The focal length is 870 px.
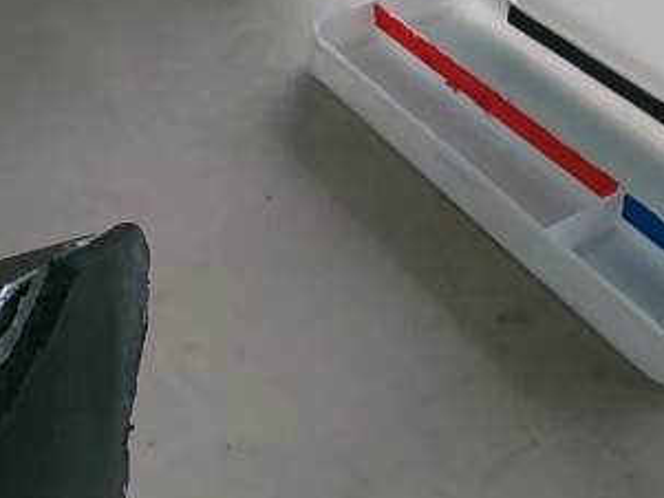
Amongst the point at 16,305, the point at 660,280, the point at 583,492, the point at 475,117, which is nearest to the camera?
the point at 16,305

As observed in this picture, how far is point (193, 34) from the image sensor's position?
1.135 feet

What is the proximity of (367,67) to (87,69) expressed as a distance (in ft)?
0.351

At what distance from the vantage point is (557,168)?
0.953ft

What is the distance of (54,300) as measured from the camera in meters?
0.076

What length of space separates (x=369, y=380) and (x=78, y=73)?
0.567 feet

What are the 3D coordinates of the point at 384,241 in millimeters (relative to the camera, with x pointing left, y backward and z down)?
(-16, -268, -3)

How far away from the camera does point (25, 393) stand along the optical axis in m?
0.069

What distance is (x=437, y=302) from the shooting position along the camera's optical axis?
25.2 centimetres

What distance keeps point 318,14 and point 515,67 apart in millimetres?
85

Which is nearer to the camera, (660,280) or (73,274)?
(73,274)

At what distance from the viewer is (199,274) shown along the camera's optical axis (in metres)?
0.260

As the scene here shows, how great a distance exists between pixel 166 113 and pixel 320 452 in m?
0.146

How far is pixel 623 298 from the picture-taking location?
232mm

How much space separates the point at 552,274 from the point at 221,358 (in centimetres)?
9.6

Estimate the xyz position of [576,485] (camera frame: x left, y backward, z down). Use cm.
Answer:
(-5.9, -21.4, 5.7)

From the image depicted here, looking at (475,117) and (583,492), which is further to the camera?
(475,117)

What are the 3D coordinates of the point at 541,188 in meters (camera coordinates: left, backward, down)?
(-0.069, -0.286, -0.020)

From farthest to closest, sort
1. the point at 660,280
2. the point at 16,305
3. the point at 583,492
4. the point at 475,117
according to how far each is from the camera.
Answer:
the point at 475,117, the point at 660,280, the point at 583,492, the point at 16,305

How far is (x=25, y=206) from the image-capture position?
27.9cm

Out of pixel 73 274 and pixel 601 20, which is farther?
pixel 601 20

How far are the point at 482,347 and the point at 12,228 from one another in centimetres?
14.7

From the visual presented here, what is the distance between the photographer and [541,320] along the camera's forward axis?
24.8 centimetres
